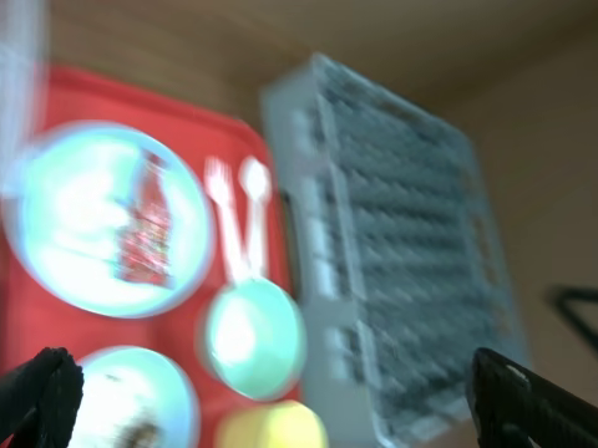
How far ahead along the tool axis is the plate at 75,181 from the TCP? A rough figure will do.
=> 28 centimeters
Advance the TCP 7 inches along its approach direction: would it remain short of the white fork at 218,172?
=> yes
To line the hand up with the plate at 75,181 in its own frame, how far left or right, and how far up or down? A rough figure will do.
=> left by 18 centimeters, then down by 5 centimeters
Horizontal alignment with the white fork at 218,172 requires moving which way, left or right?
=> left
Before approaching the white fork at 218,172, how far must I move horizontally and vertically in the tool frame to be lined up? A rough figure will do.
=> left by 7 centimeters, then down by 8 centimeters
